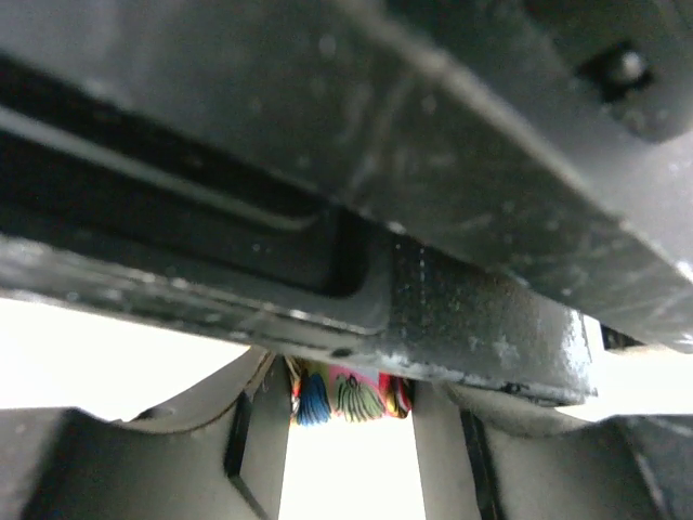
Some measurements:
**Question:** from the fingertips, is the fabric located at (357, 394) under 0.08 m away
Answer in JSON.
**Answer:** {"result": true}

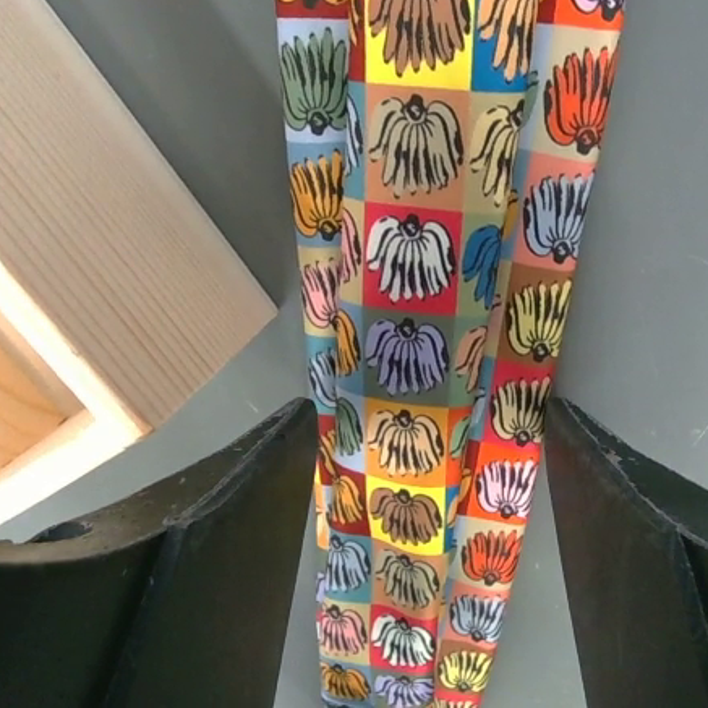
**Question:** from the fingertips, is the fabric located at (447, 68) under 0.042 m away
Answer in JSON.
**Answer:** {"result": false}

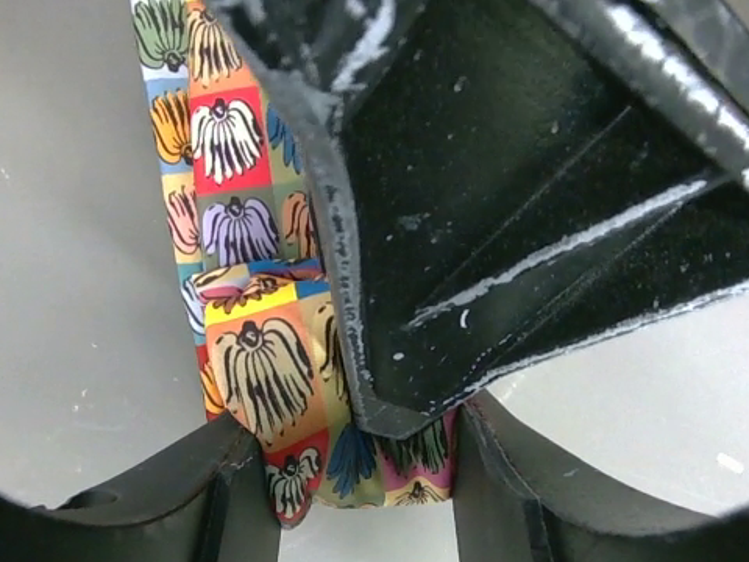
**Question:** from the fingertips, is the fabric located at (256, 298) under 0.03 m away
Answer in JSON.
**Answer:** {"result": false}

